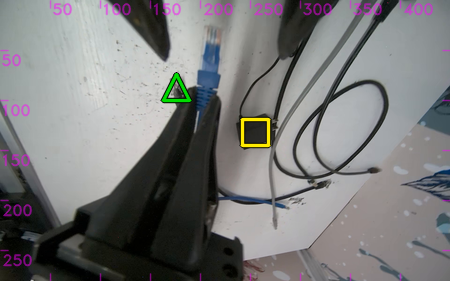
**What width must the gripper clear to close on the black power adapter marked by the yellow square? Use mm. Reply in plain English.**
Something like 55 mm.

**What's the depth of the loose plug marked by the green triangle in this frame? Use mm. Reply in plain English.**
Approximately 188 mm.

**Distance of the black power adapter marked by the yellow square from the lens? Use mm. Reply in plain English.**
The black power adapter marked by the yellow square sits about 233 mm away.

